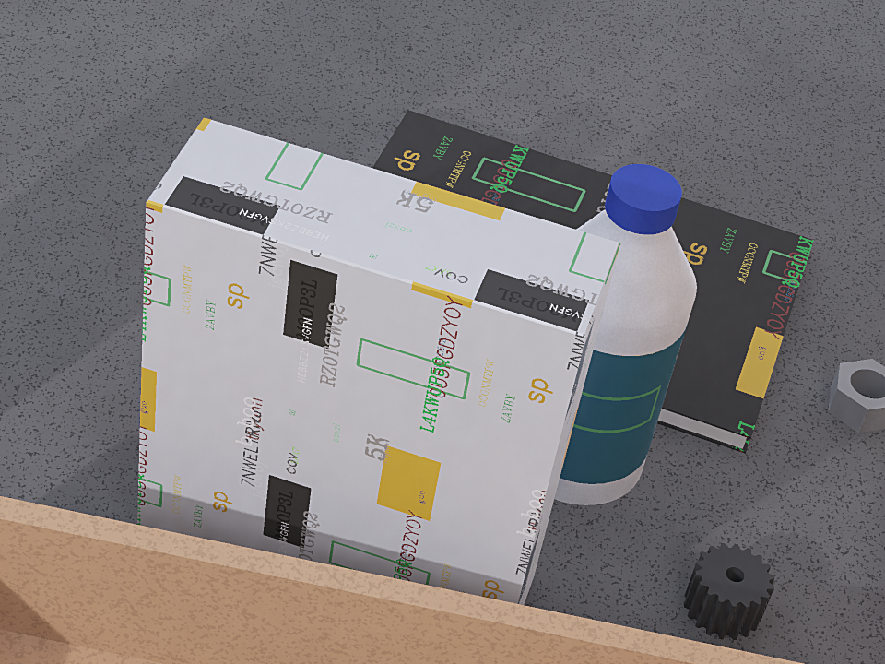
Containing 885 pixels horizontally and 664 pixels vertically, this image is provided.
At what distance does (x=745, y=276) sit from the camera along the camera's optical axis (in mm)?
991

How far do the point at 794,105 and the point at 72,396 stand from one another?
0.478m

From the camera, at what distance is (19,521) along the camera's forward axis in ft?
2.412

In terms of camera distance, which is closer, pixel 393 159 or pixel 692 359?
pixel 692 359

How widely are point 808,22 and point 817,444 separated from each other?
364 mm

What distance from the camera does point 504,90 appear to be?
3.602 ft

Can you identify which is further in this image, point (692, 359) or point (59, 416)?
point (692, 359)

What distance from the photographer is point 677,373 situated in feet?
3.058

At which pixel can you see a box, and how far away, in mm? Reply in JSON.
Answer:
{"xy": [359, 364], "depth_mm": 710}

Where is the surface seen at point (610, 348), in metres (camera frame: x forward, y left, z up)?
(0.808, -0.072, -0.007)

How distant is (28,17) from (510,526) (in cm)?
50.5

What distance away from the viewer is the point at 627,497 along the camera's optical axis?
0.886m

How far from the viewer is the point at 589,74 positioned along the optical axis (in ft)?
3.675

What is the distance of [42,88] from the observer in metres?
1.045

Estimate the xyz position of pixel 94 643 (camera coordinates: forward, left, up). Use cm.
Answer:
(78.1, 14.3, -12.8)

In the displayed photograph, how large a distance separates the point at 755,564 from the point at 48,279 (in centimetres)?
37.1

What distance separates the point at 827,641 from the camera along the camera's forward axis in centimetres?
84.0

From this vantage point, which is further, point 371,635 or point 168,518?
point 168,518
